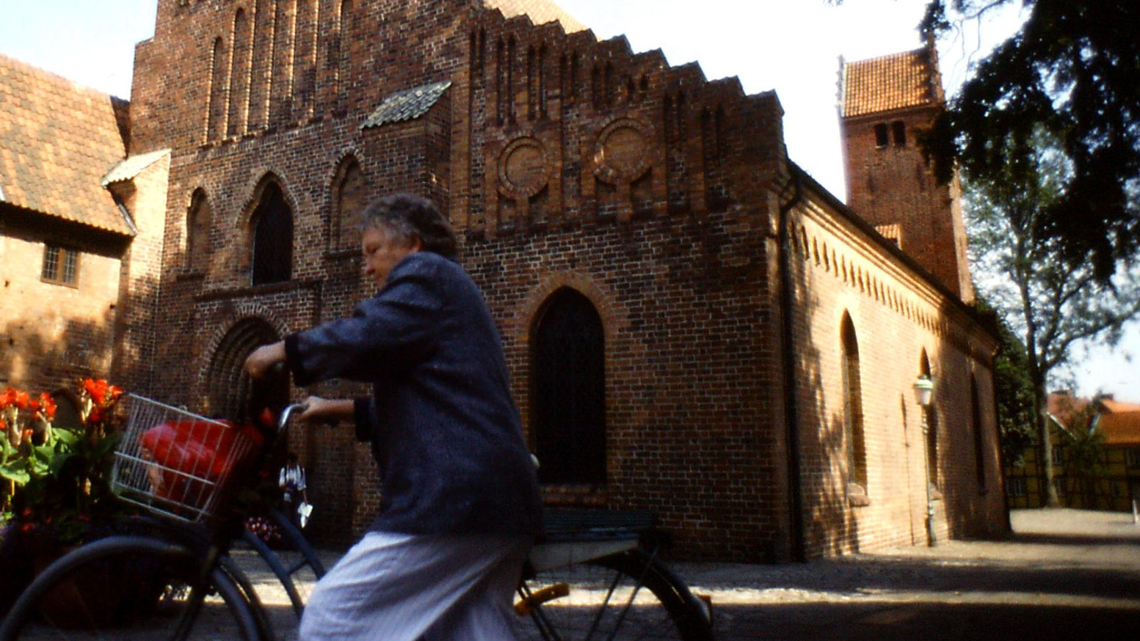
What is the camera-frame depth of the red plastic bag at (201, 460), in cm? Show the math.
Opposite edges: (138, 439), (261, 439)
Physical span across the line of sight ≈ 37.8 cm
Span in the image = 261 - 138 = 123 px
Focal length ≈ 990 px
Depth = focal length × physical span / span in the image = 990 × 37.8 / 123 = 304.2 cm
